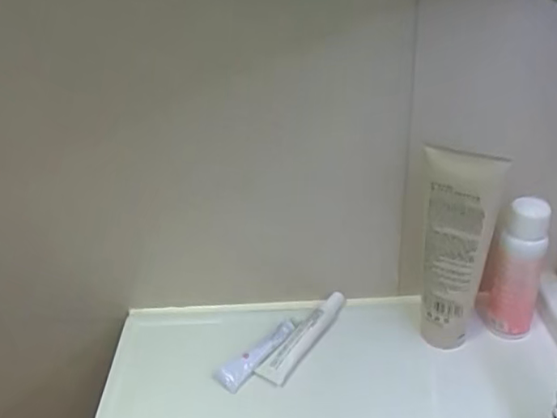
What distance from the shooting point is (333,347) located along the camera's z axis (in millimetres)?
621

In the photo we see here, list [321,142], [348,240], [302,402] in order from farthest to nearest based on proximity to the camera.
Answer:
1. [348,240]
2. [302,402]
3. [321,142]

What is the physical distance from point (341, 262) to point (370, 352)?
0.365 feet

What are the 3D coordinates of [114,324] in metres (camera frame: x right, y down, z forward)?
(-0.197, 0.139, 0.672)

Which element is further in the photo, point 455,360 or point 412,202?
point 412,202

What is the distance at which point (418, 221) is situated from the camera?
700 mm

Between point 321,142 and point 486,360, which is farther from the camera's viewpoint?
point 486,360

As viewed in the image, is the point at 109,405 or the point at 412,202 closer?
the point at 109,405

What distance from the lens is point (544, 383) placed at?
1.831 ft

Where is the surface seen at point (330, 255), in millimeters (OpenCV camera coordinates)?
(61, 54, 667)

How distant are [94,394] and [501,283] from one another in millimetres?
485

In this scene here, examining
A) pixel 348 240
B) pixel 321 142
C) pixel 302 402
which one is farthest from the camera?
pixel 348 240

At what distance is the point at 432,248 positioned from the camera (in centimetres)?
57.7

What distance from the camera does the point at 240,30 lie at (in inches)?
12.04

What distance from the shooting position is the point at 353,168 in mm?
570

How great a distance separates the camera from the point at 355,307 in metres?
0.67

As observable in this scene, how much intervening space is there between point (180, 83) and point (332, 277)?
0.36 metres

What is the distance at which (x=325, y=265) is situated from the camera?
2.214 ft

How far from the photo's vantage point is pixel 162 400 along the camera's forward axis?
585 millimetres

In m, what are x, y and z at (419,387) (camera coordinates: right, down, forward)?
(0.142, 0.180, 0.581)

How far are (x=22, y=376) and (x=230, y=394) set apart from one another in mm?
278

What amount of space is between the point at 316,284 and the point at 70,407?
1.098 feet

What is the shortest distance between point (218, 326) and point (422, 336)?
0.23 meters
